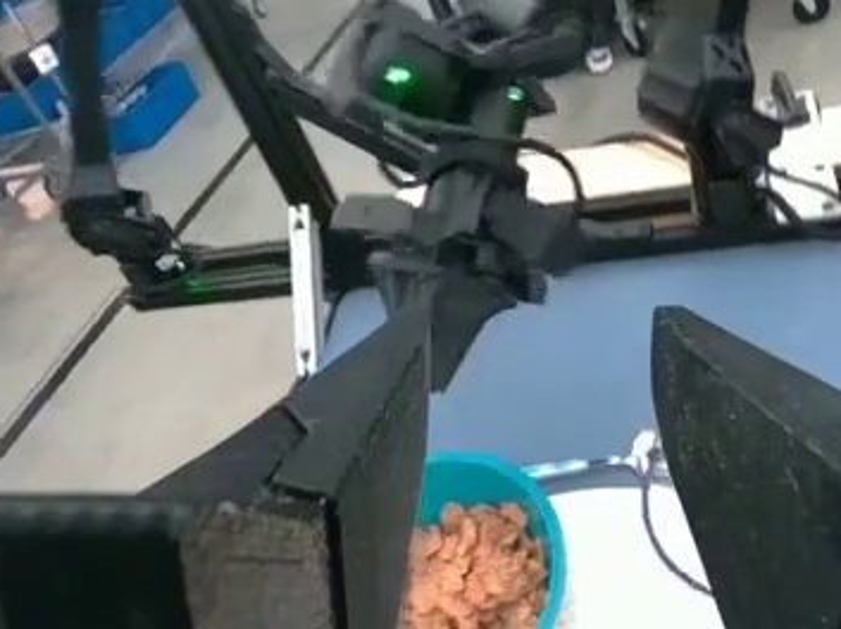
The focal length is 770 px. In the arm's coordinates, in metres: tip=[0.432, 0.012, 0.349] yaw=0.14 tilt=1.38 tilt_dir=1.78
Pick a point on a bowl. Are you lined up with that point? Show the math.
Bowl: at (472, 546)
Spot straight below the gripper: below the picture
Error right in the picture ≈ -0.110 m
Error up in the picture ≈ 0.184 m
Picture right, in the arm's axes = (cos(yaw), sin(yaw)) = (cos(0.14), sin(0.14)) = (0.990, 0.140)
Picture up, in the arm's axes = (-sin(yaw), cos(yaw)) = (-0.140, 0.990)
Move = error right * picture right + error up * picture up = -0.110 * (0.990, 0.140) + 0.184 * (-0.140, 0.990) = (-0.135, 0.167) m
Goal = tip + move = (0.432, 0.012) + (-0.135, 0.167) = (0.297, 0.179) m
Length of the move = sqrt((-0.135)^2 + 0.167^2) = 0.215 m
Lined up (within 0.02 m)? 0.215 >= 0.02, so no
